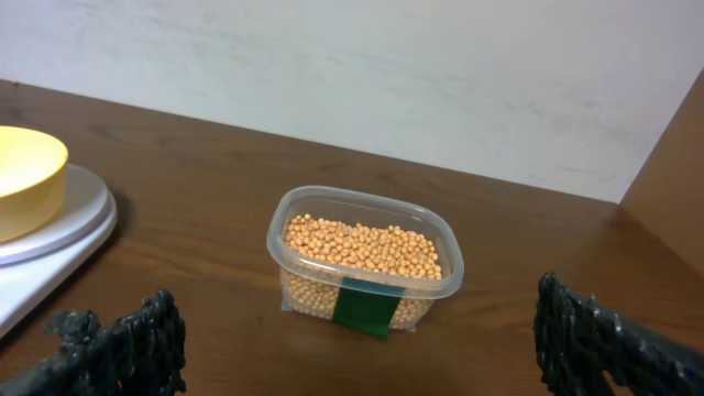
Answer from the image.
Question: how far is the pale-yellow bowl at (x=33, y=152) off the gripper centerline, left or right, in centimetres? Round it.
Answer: Left by 27 cm.

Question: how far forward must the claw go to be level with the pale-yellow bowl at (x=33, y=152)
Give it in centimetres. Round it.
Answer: 22 cm.

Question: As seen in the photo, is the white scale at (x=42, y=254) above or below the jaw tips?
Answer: Above.

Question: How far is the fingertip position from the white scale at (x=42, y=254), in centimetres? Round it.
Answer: 29 cm.

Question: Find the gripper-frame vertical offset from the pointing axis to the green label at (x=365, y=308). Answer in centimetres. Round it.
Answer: Down by 12 cm.

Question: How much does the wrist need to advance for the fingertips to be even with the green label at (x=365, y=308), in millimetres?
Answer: 141 mm.

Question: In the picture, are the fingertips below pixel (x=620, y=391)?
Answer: No.

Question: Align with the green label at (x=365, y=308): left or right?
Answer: Right.

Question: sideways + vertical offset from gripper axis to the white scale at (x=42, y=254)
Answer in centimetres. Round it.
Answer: Left by 23 cm and down by 8 cm.

